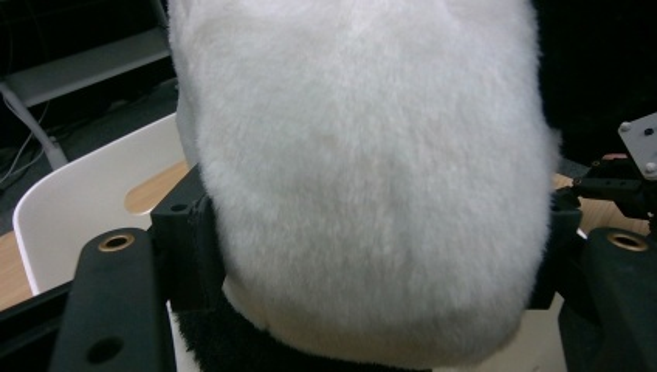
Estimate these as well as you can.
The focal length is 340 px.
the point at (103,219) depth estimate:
0.23 metres.
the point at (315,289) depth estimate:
0.07 metres.
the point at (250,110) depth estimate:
0.07 metres.
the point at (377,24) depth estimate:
0.07 metres.
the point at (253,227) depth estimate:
0.08 metres.
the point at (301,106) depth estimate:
0.07 metres.
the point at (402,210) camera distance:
0.07 metres.
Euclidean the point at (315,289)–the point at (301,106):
0.04 metres.
